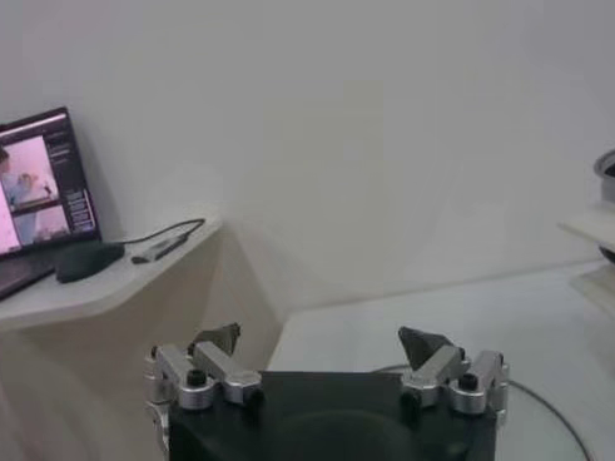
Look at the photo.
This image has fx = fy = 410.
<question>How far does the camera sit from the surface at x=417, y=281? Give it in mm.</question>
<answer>Looks like 710 mm.</answer>
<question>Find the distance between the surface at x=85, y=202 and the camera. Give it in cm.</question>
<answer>Somewhere near 76.1 cm.</answer>
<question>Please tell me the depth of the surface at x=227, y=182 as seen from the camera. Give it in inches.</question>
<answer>About 29.0 in from the camera.</answer>
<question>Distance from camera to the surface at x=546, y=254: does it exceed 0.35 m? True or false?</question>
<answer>True</answer>
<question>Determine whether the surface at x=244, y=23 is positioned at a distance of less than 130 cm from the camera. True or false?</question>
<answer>True</answer>
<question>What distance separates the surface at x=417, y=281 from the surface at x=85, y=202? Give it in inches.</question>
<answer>It's about 24.4 in.</answer>
